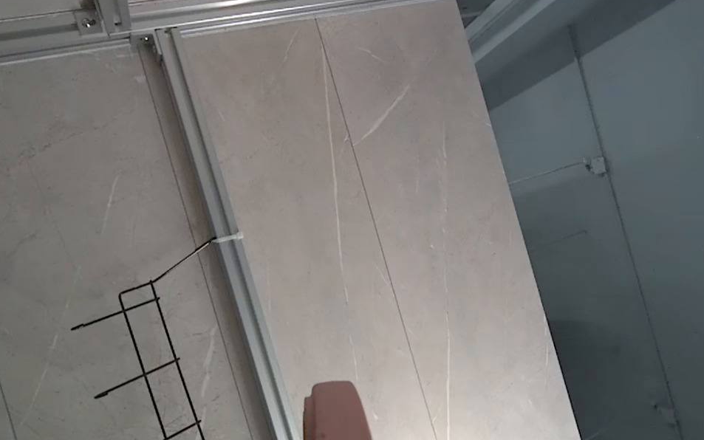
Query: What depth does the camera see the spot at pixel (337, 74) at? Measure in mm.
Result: about 760 millimeters
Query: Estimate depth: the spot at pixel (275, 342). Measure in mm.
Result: about 670 millimeters
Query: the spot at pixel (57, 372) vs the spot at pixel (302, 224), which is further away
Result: the spot at pixel (302, 224)
